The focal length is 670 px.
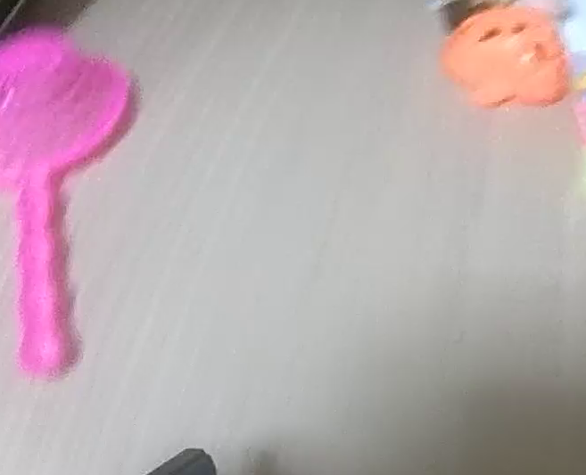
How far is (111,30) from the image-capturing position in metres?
0.290

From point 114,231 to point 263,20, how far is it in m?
0.131

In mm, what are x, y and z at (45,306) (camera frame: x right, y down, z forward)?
(-78, 20, 198)

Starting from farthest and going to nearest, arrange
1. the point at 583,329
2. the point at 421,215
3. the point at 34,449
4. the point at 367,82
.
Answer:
the point at 367,82 > the point at 421,215 > the point at 583,329 > the point at 34,449

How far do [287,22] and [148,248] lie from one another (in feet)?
0.447

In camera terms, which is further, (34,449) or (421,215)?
(421,215)

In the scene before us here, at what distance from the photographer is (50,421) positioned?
0.178 meters

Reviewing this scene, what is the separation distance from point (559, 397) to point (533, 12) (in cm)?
17.4

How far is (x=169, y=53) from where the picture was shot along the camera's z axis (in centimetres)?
27.9

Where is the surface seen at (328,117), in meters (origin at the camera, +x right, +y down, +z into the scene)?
(0.013, -0.047, 0.257)

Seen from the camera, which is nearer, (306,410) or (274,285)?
(306,410)

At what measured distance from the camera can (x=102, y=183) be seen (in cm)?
23.3

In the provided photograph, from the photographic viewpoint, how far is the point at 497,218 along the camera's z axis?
0.228 m

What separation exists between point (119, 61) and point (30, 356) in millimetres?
141

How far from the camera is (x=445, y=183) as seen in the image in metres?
0.237

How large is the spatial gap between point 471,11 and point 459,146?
0.075 m

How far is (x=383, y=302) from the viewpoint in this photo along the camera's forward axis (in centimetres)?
20.5

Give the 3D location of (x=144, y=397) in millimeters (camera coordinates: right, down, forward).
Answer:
(-43, 44, 184)

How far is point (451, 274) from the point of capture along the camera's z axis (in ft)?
0.697

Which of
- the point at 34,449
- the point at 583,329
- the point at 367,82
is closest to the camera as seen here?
the point at 34,449

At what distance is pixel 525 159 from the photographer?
0.813ft

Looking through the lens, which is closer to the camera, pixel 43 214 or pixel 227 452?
pixel 227 452

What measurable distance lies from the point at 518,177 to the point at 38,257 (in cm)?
17.4
